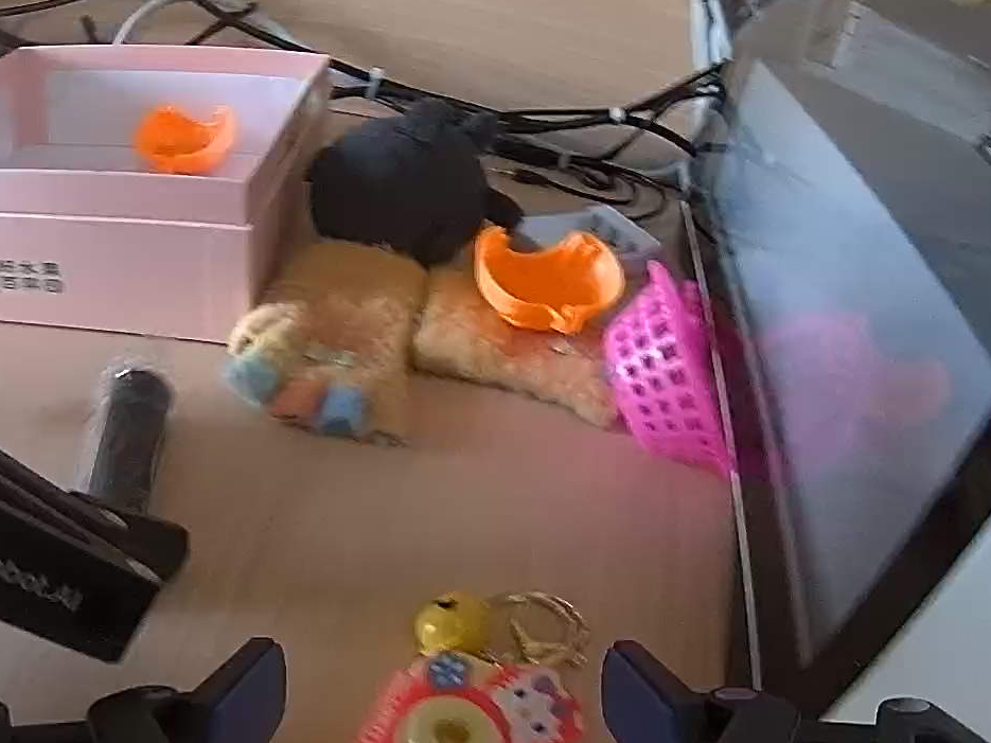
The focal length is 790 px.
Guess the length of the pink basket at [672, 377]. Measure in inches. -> 2.5 in.
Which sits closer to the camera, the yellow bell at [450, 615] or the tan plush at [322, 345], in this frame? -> The yellow bell.
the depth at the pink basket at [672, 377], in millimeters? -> 249 mm.
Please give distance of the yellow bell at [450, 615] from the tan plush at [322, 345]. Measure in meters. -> 0.119 m.
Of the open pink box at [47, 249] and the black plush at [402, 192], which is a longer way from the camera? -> The black plush.
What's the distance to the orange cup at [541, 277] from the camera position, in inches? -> 12.0 in.
